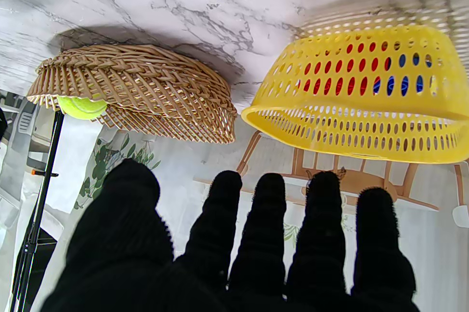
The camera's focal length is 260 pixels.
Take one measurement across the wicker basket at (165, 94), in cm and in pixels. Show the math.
Real size ≈ 25.0 cm
Edge pixels: (37, 69), (232, 104)
Size in the image = √((232 − 37)² + (104 − 69)²) = 198 px
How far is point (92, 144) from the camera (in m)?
1.172
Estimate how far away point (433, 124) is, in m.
0.244
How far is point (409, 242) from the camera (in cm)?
58.0
